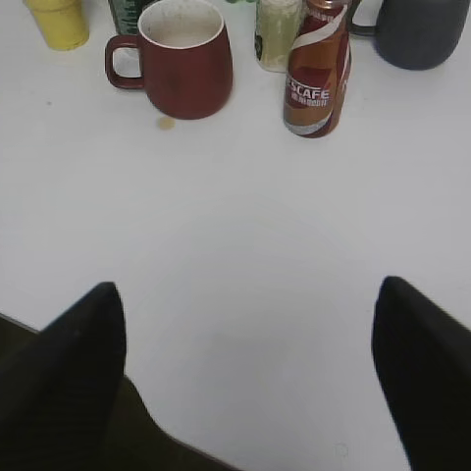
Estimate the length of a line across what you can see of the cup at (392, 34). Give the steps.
True span ≈ 11.1 cm
Endpoints: (355, 34), (460, 34)
Span in the image = 460 - 355 = 105 px
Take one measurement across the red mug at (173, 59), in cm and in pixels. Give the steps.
True span ≈ 12.2 cm
Endpoints: (105, 59), (231, 59)
Span in the image = 231 - 105 = 126 px
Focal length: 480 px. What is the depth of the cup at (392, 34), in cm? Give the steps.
Depth = focal length × true span / span in the image = 480 × 11.1 / 105 = 50.7 cm
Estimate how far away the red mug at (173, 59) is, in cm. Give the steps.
Depth = focal length × true span / span in the image = 480 × 12.2 / 126 = 46.5 cm
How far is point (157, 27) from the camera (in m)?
0.46
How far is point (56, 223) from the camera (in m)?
0.41
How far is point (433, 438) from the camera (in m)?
0.09
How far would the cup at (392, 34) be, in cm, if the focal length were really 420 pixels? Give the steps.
Depth = focal length × true span / span in the image = 420 × 11.1 / 105 = 44.4 cm
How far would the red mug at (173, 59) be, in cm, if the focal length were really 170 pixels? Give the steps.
Depth = focal length × true span / span in the image = 170 × 12.2 / 126 = 16.5 cm
